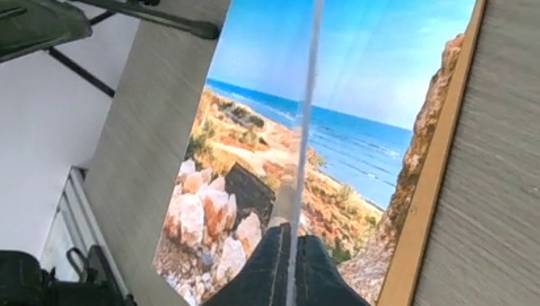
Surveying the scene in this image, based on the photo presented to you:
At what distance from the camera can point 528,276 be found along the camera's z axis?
0.857 feet

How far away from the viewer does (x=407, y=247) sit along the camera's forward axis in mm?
321

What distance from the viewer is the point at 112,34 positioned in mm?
815

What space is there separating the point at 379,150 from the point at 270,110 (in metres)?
0.14

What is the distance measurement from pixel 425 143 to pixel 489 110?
4.2 centimetres

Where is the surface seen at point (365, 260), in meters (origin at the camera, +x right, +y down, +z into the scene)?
(0.060, 0.067, 0.345)

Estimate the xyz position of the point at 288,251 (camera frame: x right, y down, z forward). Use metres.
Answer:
(0.004, 0.021, 0.122)

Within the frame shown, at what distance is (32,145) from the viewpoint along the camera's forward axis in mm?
861

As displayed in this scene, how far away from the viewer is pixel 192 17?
25.53 inches

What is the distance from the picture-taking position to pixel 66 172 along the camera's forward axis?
902 mm

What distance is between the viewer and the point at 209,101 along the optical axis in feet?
1.84

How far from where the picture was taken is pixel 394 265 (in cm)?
32.7

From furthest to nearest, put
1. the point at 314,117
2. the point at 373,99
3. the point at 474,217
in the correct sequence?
the point at 314,117 → the point at 373,99 → the point at 474,217

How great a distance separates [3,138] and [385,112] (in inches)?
26.07

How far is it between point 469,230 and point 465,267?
19 millimetres

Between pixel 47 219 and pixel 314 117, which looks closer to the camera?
pixel 314 117

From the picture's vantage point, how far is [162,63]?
699 millimetres

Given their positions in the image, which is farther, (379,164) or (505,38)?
(379,164)

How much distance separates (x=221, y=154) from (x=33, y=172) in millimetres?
478

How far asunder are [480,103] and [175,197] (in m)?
0.35

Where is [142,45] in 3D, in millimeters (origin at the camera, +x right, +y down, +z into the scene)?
(-167, -142, 772)

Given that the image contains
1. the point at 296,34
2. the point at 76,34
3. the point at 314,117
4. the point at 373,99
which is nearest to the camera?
the point at 76,34

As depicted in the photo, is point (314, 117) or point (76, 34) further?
point (314, 117)
